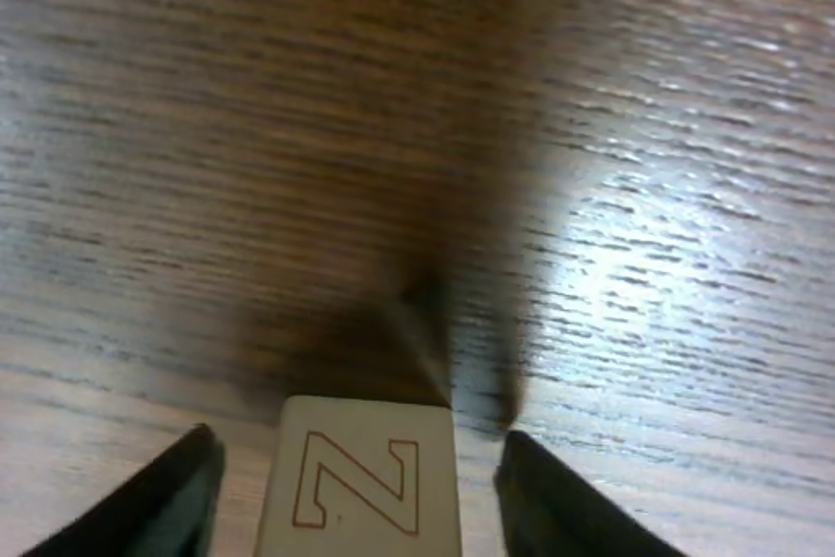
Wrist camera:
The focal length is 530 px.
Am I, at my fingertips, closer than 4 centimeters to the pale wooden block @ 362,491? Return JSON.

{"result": true}

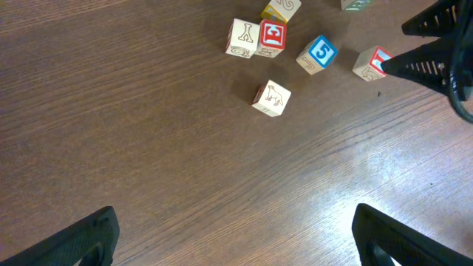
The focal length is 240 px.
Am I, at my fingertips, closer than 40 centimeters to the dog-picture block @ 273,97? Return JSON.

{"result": true}

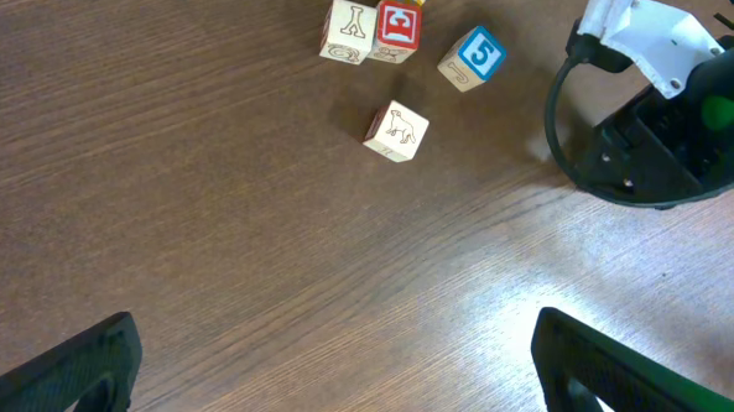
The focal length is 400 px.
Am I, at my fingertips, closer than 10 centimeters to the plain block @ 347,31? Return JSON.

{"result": false}

